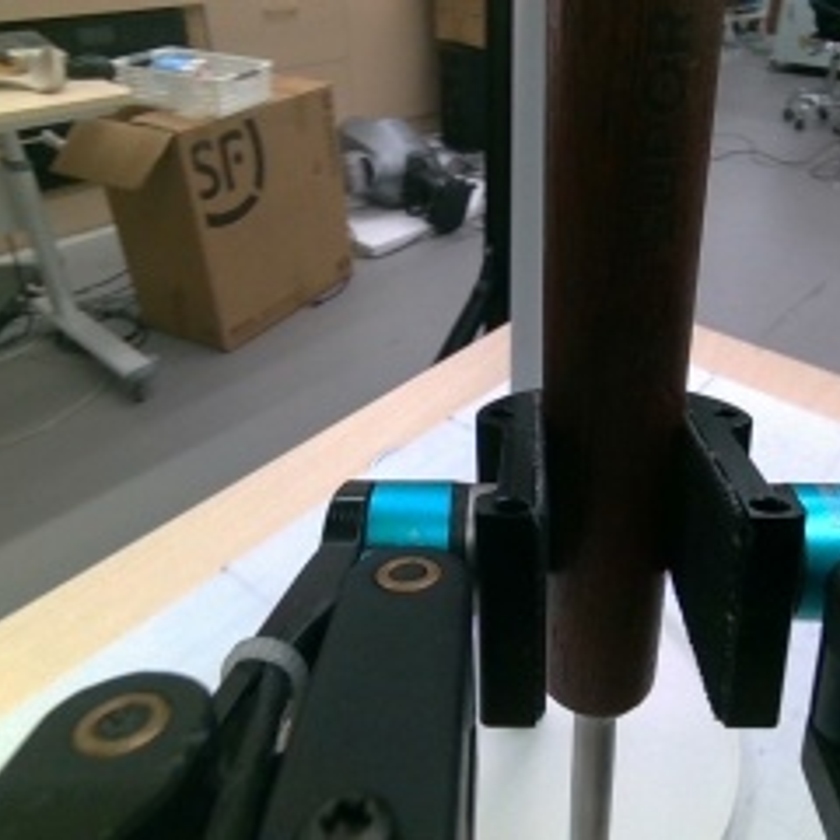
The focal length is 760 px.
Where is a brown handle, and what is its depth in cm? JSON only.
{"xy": [631, 50], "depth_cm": 7.6}
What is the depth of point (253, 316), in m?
1.921
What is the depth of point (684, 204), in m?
0.083
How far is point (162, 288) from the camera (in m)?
1.851
